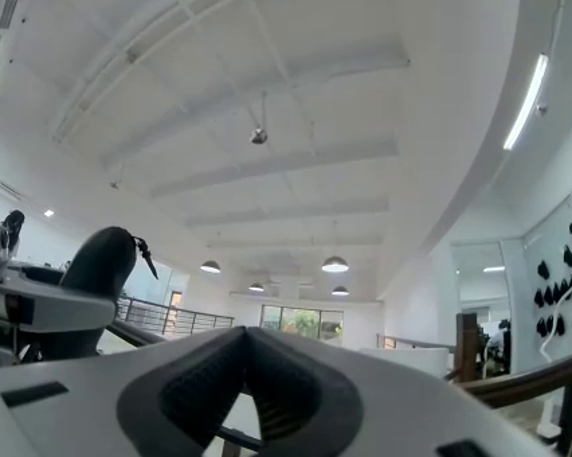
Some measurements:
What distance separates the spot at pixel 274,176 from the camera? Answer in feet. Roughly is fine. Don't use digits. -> thirteen feet
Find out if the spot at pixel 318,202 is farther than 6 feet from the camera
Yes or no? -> yes
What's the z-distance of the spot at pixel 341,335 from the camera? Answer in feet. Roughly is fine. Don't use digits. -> twenty-one feet
